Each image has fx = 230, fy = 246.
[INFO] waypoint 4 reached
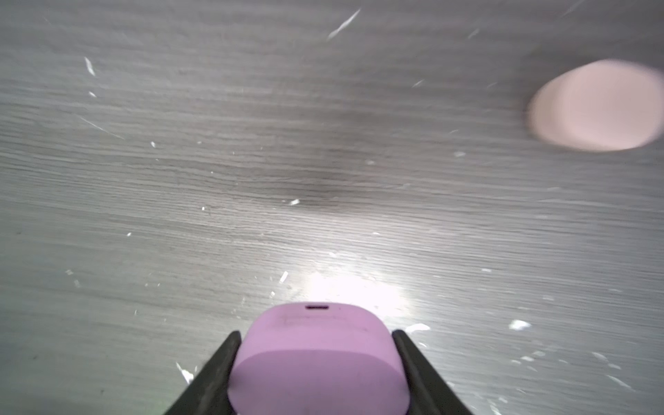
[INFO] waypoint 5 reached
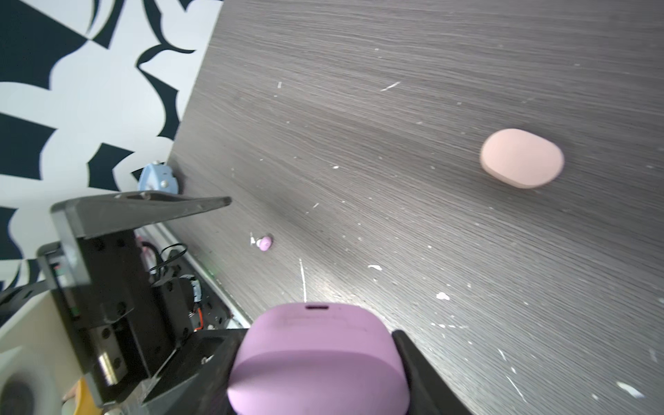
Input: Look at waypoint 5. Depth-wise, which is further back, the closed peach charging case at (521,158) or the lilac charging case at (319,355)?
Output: The closed peach charging case.
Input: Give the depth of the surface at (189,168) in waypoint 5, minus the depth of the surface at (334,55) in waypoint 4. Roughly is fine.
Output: 0.33m.
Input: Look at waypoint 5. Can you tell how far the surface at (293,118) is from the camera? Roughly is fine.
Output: 0.37m.
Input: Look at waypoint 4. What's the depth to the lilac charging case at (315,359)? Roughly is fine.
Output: 0.07m.
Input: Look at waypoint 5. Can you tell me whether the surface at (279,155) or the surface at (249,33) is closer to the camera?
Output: The surface at (279,155).
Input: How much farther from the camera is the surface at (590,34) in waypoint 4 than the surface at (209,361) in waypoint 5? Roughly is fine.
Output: 0.07m.
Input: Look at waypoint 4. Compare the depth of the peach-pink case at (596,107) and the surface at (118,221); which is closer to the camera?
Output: The peach-pink case at (596,107).
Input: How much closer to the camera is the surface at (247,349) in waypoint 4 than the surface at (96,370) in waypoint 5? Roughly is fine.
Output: 0.07m.
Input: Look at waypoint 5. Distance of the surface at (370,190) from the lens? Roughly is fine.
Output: 0.30m.
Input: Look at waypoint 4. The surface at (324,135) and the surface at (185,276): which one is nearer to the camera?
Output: The surface at (324,135).
